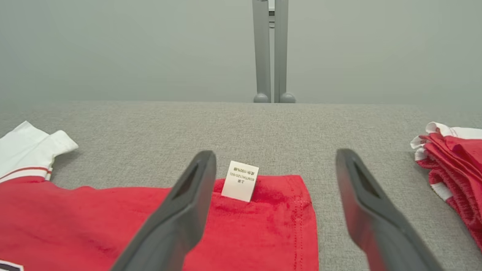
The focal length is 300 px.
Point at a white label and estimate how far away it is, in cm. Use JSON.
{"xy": [241, 173], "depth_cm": 26.4}
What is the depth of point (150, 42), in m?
0.75
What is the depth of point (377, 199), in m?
0.08
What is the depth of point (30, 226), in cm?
24.6
